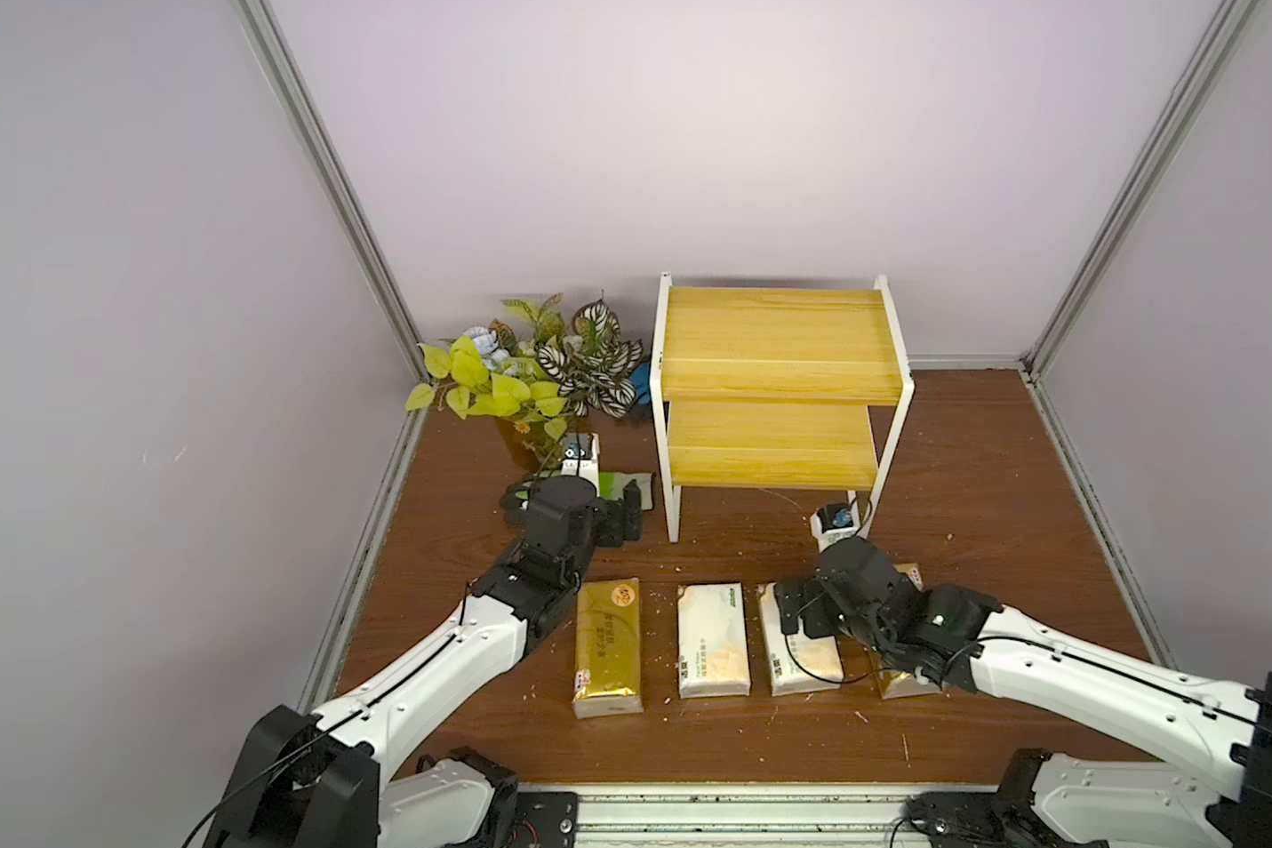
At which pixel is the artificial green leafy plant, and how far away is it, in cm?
(539, 363), 84.9 cm
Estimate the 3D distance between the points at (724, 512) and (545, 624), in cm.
46.8
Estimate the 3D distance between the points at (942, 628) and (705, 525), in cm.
49.2
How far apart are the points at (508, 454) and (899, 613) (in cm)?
71.3
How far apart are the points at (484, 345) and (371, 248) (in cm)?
32.3
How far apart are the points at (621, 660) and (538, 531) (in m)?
0.27
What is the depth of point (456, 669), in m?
0.52
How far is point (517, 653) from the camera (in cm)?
58.6
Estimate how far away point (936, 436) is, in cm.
113.0
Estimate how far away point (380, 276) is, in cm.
108.3
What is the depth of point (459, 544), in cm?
99.8
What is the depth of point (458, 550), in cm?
99.2
